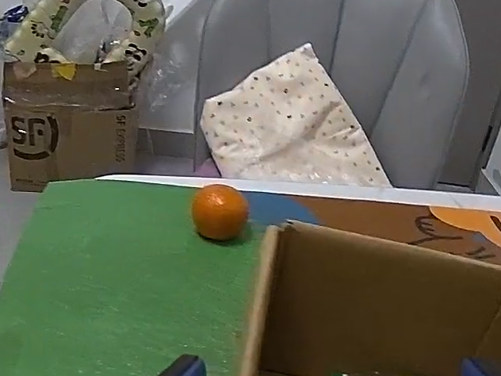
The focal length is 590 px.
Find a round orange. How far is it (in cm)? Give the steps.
Position in the image: (220, 212)
Edges: (190, 213), (249, 213)
Apparent size = 249 - 190 = 59 px
True size: about 4.4 cm
Depth = focal length * true size / apparent size = 590 * 4.4 / 59 = 44.0 cm
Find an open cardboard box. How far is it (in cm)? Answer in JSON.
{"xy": [397, 283], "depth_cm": 29.9}
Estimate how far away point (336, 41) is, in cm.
105.4
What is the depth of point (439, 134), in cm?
102.2
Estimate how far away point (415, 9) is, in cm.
101.9
